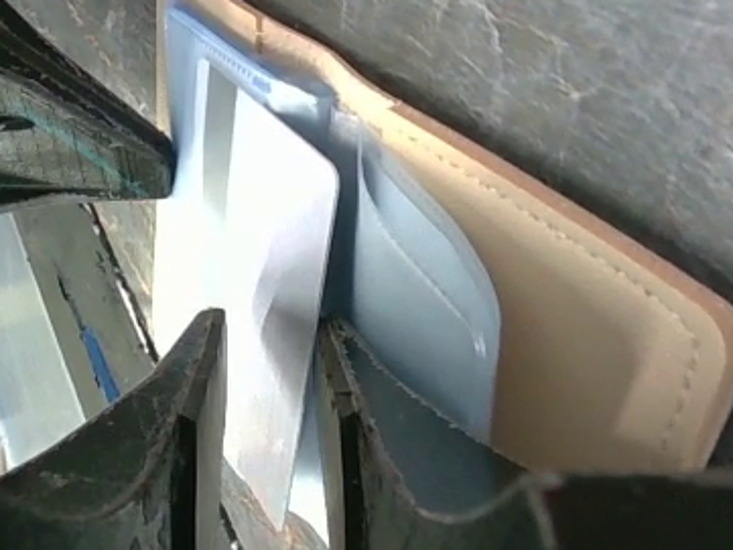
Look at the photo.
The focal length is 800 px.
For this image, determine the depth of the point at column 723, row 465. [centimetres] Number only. 9.2
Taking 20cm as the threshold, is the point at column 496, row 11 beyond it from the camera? No.
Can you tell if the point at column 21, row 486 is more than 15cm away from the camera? No.
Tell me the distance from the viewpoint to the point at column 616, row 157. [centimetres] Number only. 9.3
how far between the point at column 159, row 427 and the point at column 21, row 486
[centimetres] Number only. 2.1
